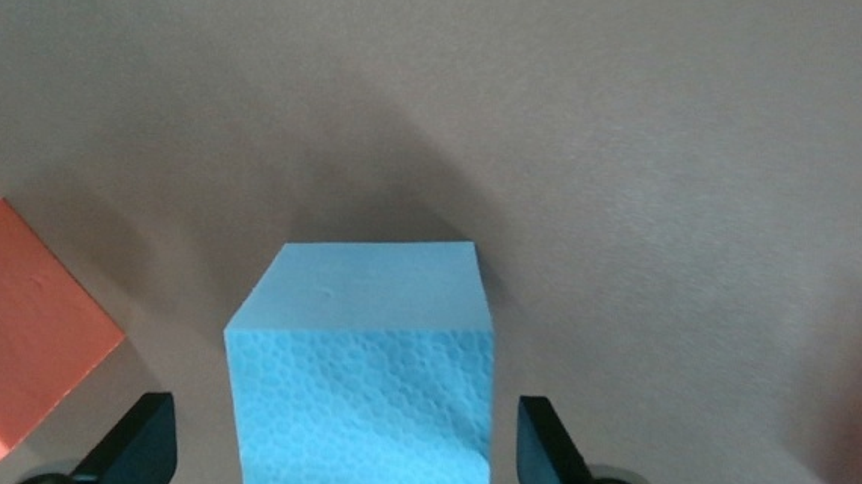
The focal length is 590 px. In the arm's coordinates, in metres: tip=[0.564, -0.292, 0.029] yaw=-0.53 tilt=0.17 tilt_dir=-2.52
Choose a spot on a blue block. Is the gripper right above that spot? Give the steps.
Blue block: at (363, 390)
Going straight down, the gripper lands at: (346, 429)
Gap right in the image: about 0.008 m
Gap up in the image: about 0.028 m
Image right, in the arm's axes = (cos(yaw), sin(yaw)) = (cos(-0.53), sin(-0.53)) = (0.863, -0.506)
Image up, in the arm's axes = (-sin(yaw), cos(yaw)) = (0.506, 0.863)
Move = gap right * image right + gap up * image up = 0.008 * (0.863, -0.506) + 0.028 * (0.506, 0.863) = (0.021, 0.020) m
New position = tip + move = (0.564, -0.292) + (0.021, 0.020) = (0.585, -0.272) m
Distance to move = sqrt(0.021^2 + 0.020^2) = 0.029 m
Lined up (within 0.02 m)? 0.029 >= 0.02, so no
